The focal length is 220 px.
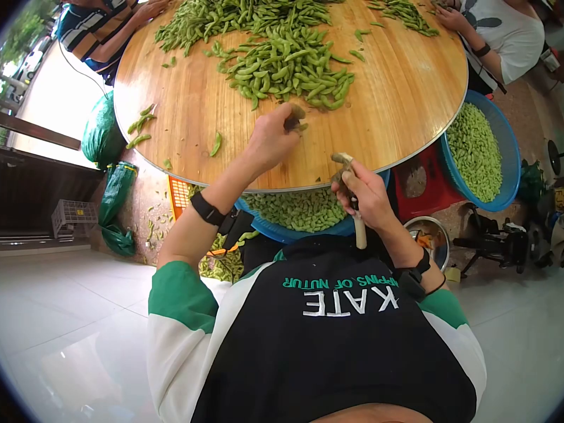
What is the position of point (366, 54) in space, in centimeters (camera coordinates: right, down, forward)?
(19.0, -36.0, 37.2)

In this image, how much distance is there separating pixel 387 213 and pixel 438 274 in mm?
177

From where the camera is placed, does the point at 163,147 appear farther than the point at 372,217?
Yes

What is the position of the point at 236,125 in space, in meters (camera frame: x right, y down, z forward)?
(-0.093, -0.171, 0.401)

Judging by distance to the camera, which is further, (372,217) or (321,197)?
(321,197)

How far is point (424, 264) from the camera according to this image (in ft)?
1.027

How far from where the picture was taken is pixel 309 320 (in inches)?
7.91

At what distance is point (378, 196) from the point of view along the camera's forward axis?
291mm

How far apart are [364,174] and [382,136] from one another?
12.7 centimetres

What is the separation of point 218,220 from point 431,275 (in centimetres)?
38.0

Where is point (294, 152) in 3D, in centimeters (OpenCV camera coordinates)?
(2.1, -10.7, 38.5)

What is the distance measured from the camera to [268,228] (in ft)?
1.741

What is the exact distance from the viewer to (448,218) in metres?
1.046

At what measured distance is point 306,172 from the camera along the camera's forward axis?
0.382 metres

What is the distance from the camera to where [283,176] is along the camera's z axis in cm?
38.9

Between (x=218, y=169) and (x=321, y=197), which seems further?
(x=321, y=197)

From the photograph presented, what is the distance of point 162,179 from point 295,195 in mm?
1104

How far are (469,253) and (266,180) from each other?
57.62 inches

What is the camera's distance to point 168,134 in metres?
0.421

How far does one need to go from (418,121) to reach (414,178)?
867 mm

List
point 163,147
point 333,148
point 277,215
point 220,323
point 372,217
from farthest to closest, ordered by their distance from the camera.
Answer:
point 277,215
point 163,147
point 333,148
point 372,217
point 220,323

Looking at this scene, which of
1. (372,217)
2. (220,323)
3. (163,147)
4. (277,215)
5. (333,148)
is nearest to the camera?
(220,323)

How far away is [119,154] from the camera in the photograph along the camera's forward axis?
4.370ft
